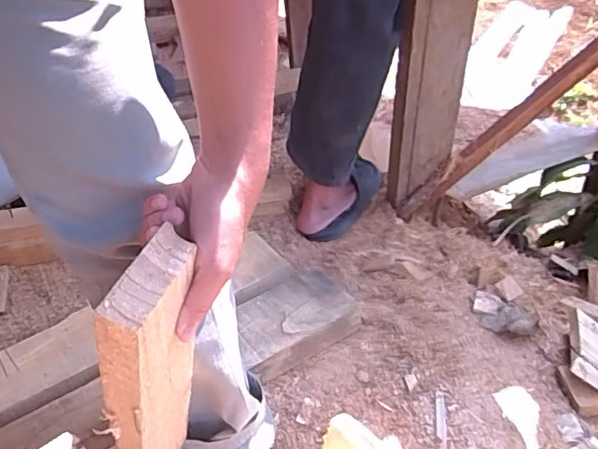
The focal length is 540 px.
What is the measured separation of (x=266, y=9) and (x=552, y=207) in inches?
40.87

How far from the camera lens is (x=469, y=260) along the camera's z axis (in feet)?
3.41

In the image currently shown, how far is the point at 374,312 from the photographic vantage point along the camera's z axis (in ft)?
2.97

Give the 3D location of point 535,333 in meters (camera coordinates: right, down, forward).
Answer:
(0.361, 0.169, 0.864)

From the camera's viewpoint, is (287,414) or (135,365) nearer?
(135,365)

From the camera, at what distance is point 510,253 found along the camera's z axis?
3.849 feet

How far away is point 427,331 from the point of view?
33.91 inches

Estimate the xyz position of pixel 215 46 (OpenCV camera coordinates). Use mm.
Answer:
(-55, -117, 357)

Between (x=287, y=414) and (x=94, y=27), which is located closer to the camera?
(x=94, y=27)

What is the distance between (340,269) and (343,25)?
1.350ft

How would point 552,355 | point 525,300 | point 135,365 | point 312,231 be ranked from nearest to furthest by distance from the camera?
point 135,365
point 552,355
point 525,300
point 312,231

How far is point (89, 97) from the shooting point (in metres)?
0.39

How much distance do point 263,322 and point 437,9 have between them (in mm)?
567

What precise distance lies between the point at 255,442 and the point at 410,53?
65.5 centimetres

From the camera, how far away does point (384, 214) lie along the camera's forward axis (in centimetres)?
113.0

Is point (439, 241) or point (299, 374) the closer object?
point (299, 374)

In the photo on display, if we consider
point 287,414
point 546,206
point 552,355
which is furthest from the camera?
point 546,206

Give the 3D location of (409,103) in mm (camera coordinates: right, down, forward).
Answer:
(193, -214, 985)

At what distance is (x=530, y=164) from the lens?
129.3 cm

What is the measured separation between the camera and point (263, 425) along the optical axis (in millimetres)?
658

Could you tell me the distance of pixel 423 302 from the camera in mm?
916

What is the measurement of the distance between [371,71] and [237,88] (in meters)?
0.58

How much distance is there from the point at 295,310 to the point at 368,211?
36.8 centimetres
